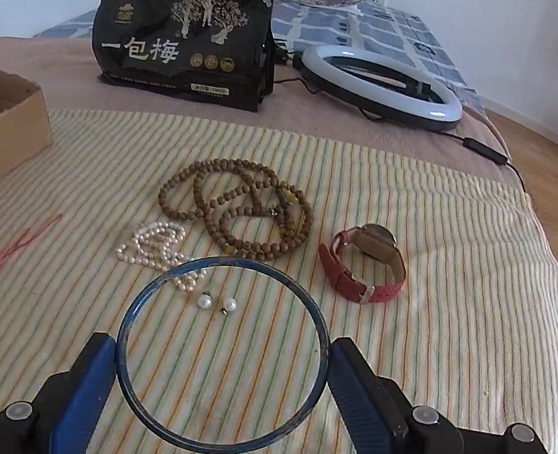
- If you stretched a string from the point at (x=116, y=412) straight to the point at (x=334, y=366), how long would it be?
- 5.2 inches.
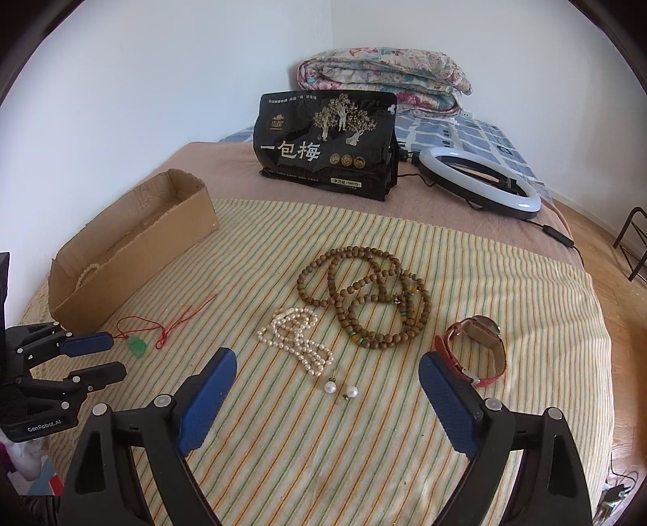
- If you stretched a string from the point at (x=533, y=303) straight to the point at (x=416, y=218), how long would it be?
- 7.2 inches.
